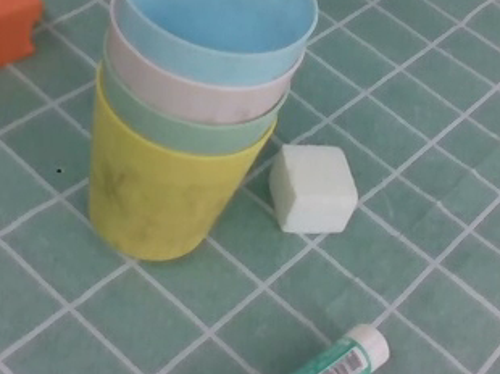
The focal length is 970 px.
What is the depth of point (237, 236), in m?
0.502
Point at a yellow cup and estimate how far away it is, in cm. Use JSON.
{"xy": [158, 199], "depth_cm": 44.1}
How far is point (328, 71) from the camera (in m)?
0.607
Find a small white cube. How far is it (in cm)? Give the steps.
Position in the image: (313, 189)
Opposite edges: (313, 145), (313, 232)
Size in pixels = 232 - 145 = 87 px
Real size: about 4.6 cm
Distance from the camera = focal length * real size / size in pixels = 970 * 4.6 / 87 = 51.3 cm
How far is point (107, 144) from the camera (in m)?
0.421
